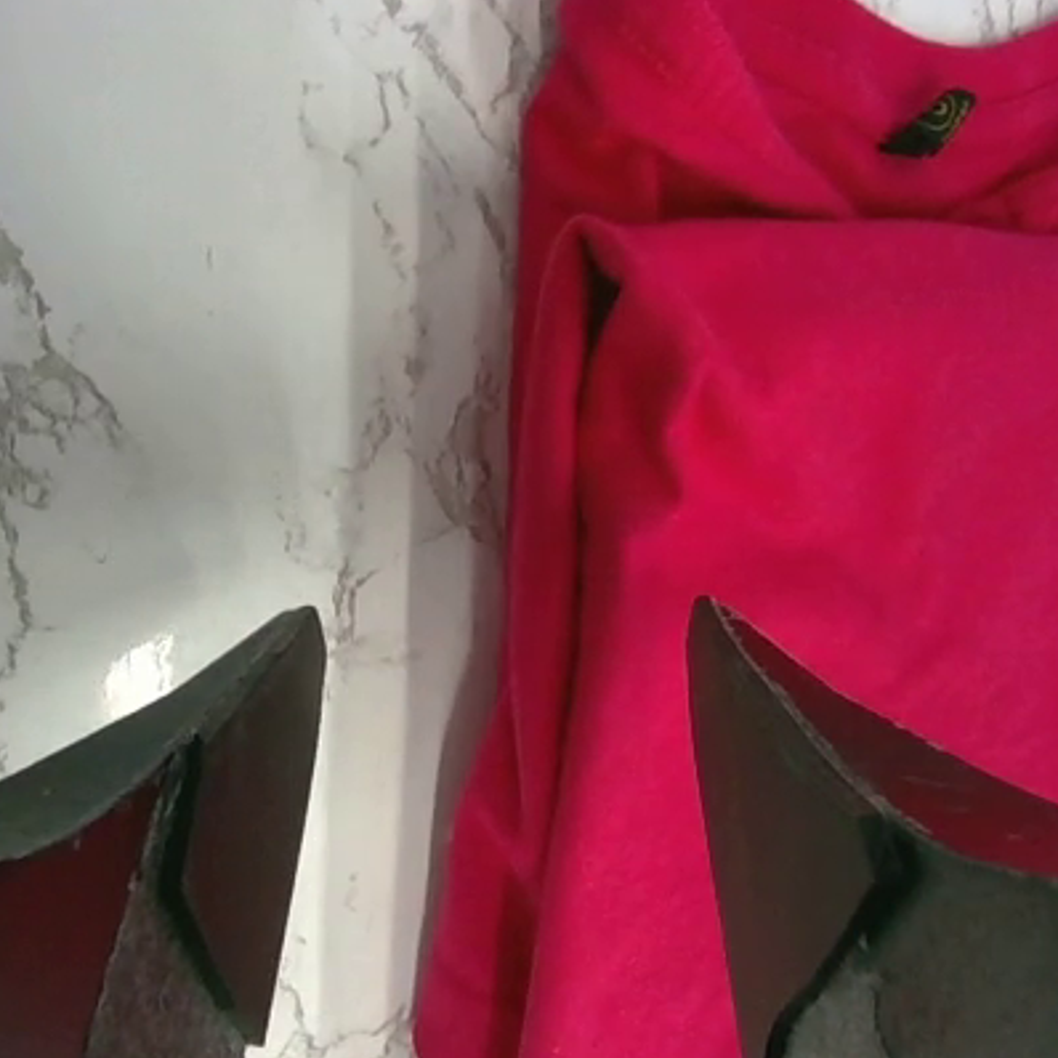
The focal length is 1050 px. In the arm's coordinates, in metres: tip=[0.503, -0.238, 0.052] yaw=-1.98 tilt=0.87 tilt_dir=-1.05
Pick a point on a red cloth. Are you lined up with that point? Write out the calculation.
Red cloth: pixel (854, 413)
Spot straight below the gripper: (381, 576)
Gap right in the image: about 0.081 m
Gap up in the image: about 0.024 m
Image right, in the arm's axes = (cos(yaw), sin(yaw)) = (cos(-1.98), sin(-1.98)) = (-0.398, -0.917)
Image up, in the arm's axes = (-sin(yaw), cos(yaw)) = (0.917, -0.398)
Move = gap right * image right + gap up * image up = 0.081 * (-0.398, -0.917) + 0.024 * (0.917, -0.398) = (-0.010, -0.084) m
New position = tip + move = (0.503, -0.238) + (-0.010, -0.084) = (0.493, -0.322) m
Distance to move = sqrt((-0.010)^2 + (-0.084)^2) = 0.085 m
Lined up (within 0.02 m)? 0.085 >= 0.02, so no
